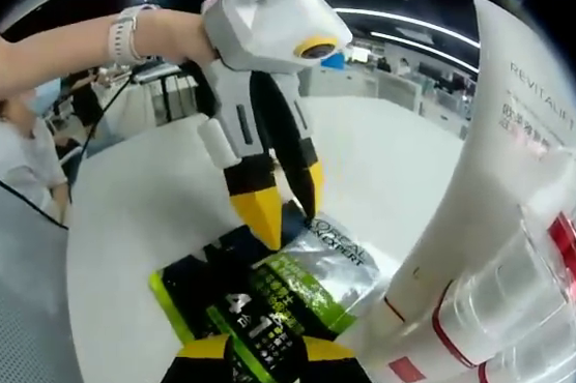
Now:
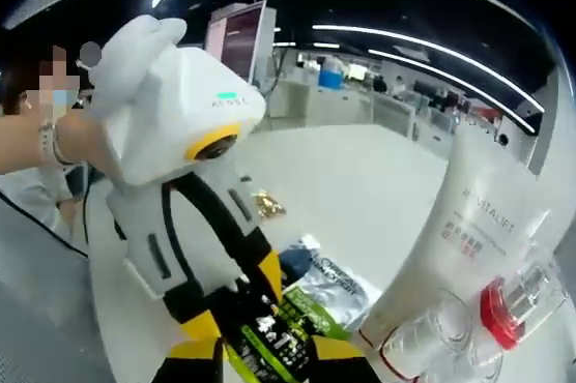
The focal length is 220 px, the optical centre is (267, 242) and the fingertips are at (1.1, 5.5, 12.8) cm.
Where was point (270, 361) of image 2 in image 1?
[243, 356]
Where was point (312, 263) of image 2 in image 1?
[304, 226]
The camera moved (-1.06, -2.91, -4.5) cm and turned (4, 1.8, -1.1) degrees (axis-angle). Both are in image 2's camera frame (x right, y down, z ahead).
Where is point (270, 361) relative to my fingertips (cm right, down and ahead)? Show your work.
Same point in image 1: (243, 356)
Lens distortion: too large to triangulate
Depth ~ 16.1 cm
Right of the camera ~ 0.3 cm
Down from the camera ~ 9.8 cm
From the fingertips = (right, down, depth) - fingertips = (0.3, 9.8, 16.1) - (1.1, 5.5, 12.8) = (-0.8, 4.3, 3.3) cm
Between the fingers? no
